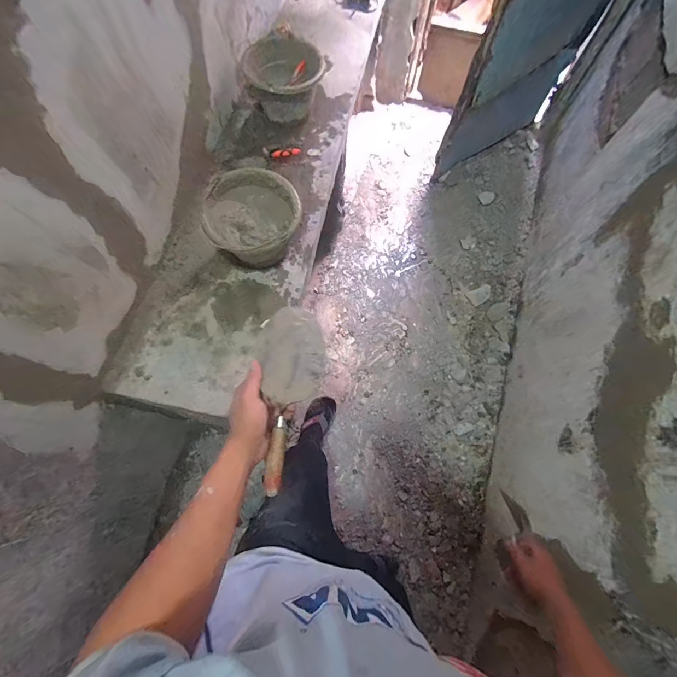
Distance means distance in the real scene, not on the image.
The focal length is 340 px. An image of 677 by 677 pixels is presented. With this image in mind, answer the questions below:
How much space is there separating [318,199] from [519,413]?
0.97 meters

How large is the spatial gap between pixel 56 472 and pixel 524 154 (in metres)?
2.38

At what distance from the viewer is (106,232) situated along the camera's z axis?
778 millimetres

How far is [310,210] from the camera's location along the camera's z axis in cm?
108.2

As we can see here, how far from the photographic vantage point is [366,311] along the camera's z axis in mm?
1587

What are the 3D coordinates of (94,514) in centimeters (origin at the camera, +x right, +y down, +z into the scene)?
(-64.9, 47.0, 91.4)

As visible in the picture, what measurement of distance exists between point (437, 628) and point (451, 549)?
0.25 meters

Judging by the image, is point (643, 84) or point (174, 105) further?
point (643, 84)

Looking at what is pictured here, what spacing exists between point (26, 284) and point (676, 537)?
1.22 metres

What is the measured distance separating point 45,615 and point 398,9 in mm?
2454

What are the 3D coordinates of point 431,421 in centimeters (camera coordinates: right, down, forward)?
(37.8, 34.0, 139.9)

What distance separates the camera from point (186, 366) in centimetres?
88.0

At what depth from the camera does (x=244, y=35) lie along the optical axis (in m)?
1.15

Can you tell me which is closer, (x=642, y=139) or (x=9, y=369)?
(x=9, y=369)

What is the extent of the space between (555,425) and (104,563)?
1324 mm

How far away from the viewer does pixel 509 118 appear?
5.453 ft

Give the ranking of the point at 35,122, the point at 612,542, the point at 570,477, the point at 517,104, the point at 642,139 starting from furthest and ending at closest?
the point at 517,104 > the point at 642,139 > the point at 570,477 > the point at 612,542 > the point at 35,122

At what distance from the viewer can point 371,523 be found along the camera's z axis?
1.29 m

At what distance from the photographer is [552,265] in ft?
4.32

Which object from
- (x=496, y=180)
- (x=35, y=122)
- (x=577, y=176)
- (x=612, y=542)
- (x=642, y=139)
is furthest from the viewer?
(x=496, y=180)

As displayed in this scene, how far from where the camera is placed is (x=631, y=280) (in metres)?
0.87

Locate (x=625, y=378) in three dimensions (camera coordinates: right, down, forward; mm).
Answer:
(661, 93, 789)

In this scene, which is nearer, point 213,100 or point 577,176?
point 213,100
